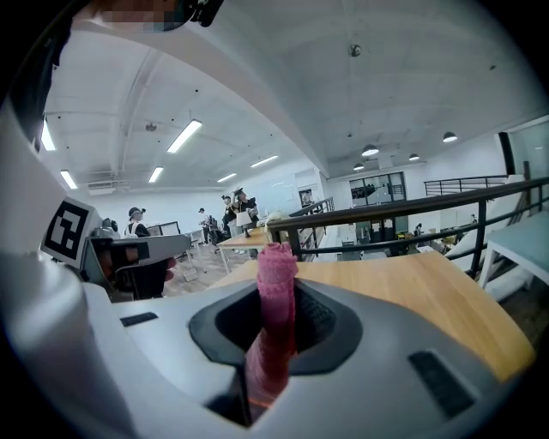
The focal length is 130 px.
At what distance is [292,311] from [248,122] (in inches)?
164.19

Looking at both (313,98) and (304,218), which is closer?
(304,218)

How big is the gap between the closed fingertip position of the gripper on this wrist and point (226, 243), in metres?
1.687

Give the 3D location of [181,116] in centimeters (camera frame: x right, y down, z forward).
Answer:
(-226.7, -227.9, 213.2)

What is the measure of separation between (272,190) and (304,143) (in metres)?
3.429

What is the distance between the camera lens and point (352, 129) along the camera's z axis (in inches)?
138.61

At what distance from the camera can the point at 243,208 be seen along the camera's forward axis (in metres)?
2.389

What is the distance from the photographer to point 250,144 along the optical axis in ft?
14.371

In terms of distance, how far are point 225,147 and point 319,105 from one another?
10.994 ft

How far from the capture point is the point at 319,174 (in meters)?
4.901

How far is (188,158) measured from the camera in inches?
157.03

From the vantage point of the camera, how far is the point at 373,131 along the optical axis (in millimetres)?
3551

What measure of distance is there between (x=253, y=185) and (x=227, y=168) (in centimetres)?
146.4

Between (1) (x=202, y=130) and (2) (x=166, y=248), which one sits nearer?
(2) (x=166, y=248)

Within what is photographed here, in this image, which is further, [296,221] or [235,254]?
[235,254]

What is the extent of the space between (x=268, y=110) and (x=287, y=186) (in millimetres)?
4157

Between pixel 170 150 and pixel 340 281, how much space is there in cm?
362.6

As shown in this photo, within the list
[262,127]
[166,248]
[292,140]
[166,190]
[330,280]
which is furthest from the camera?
[166,190]

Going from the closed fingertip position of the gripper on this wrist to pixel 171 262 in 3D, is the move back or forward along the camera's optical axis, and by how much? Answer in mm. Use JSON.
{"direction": "forward", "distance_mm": 41}

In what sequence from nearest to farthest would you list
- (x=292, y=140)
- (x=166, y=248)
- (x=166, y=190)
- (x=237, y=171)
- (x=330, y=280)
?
(x=166, y=248) → (x=330, y=280) → (x=292, y=140) → (x=166, y=190) → (x=237, y=171)

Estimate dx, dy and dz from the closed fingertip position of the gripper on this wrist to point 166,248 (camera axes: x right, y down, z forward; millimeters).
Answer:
(-135, -10, 24)

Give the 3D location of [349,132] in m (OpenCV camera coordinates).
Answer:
(2.457, -2.848, 3.729)

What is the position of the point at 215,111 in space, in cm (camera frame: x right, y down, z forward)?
(-151.4, -244.9, 242.5)

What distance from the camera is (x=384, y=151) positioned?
4.294 m

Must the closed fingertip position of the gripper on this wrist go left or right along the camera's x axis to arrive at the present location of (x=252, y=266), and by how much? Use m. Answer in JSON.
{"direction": "left", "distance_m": 0.169}

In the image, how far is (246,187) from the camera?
590.9cm

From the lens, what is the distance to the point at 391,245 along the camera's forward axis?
607 millimetres
